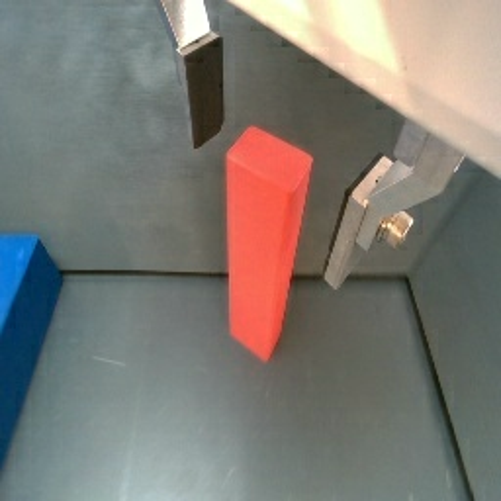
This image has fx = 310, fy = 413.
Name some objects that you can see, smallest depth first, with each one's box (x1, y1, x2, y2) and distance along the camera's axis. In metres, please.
red rectangular block: [227, 127, 313, 360]; 0.155 m
blue block: [0, 235, 63, 468]; 0.254 m

